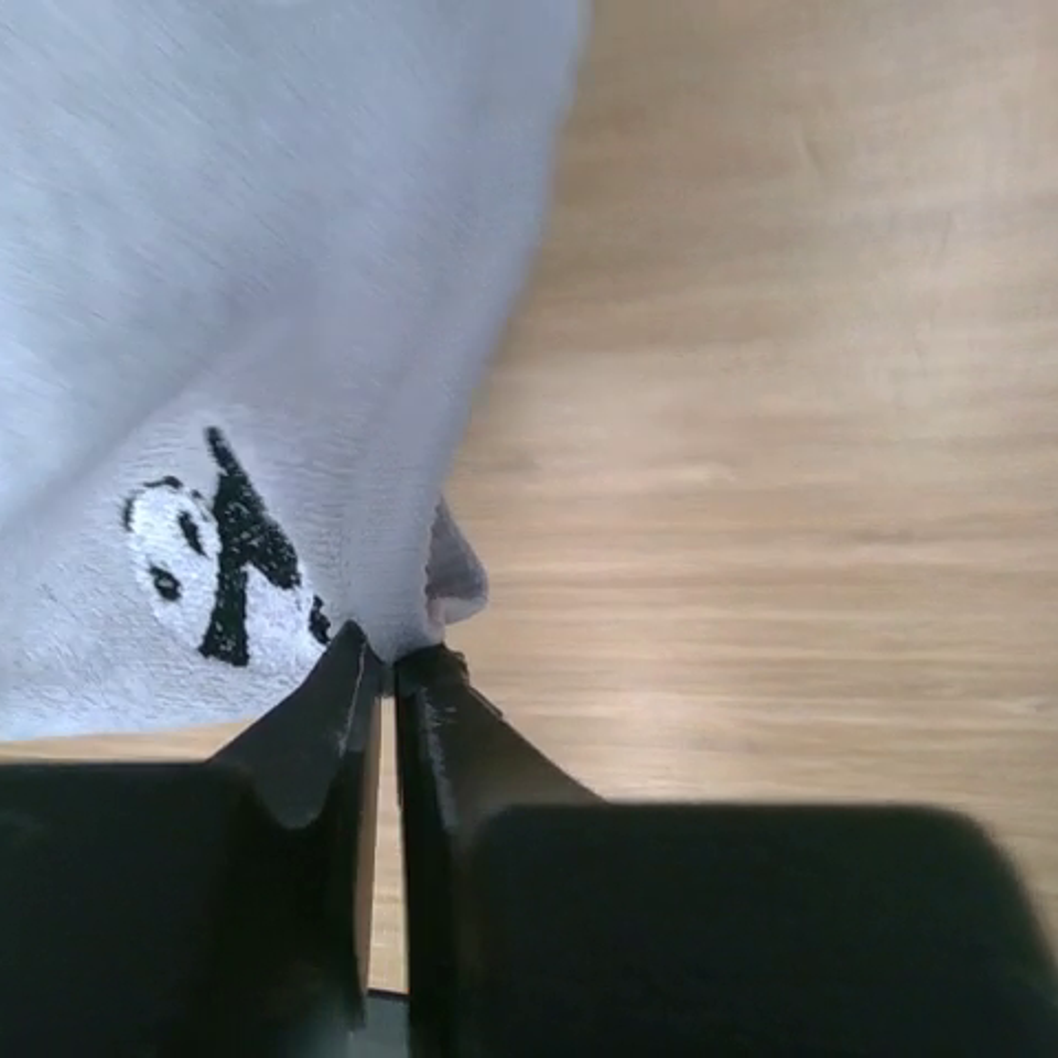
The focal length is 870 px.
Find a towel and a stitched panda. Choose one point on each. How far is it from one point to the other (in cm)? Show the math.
Towel: at (104, 307), depth ~ 20.5 cm
Stitched panda: at (217, 563), depth ~ 22.3 cm
Offset across the image ~ 6.6 cm
Depth offset = 22.3 - 20.5 = 1.8 cm
Straight-line distance = sqrt(offset across the image**2 + depth offset**2) = sqrt(6.6**2 + 1.8**2) = 6.8 cm
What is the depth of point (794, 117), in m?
0.15
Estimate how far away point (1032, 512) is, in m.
0.18
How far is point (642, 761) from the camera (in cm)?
24.8
